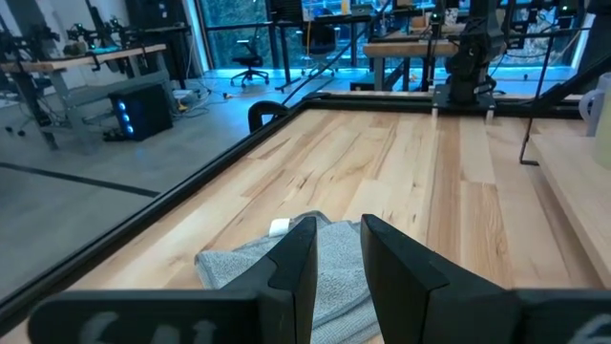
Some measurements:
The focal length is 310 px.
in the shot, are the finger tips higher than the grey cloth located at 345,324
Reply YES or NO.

YES.

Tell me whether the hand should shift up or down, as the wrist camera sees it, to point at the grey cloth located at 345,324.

Down.

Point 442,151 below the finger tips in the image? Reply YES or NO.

NO.

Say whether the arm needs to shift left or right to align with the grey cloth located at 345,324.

Right.

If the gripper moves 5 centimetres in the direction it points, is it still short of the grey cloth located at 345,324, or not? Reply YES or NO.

YES.

